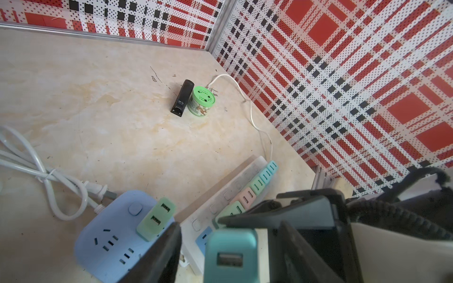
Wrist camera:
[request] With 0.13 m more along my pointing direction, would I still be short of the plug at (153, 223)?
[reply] no
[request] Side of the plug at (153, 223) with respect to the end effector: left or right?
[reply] left
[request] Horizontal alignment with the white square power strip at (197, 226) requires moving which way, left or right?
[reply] left
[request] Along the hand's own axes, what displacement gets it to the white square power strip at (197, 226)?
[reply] left 0.052 m, down 0.151 m, forward 0.116 m
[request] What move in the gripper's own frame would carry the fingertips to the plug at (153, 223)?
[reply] left 0.093 m, down 0.086 m, forward 0.072 m
